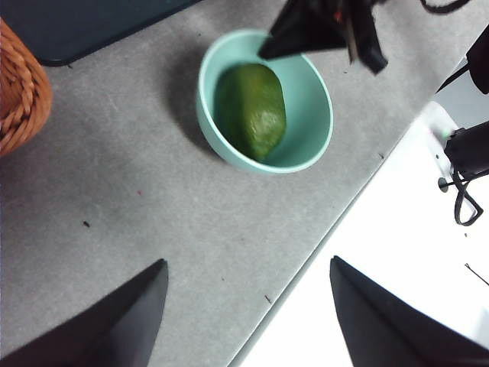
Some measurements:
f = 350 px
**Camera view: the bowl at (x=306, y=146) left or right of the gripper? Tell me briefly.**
The bowl at (x=306, y=146) lies to the gripper's right.

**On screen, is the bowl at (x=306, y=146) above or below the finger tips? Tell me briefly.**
The bowl at (x=306, y=146) appears above the finger tips in the shot.

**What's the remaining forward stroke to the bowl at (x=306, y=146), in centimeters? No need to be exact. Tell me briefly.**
The gripper's remaining advance to be level with the bowl at (x=306, y=146) is 20 centimeters.

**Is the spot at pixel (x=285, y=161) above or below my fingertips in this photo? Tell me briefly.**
The spot at pixel (x=285, y=161) appears above the fingertips in the photo.

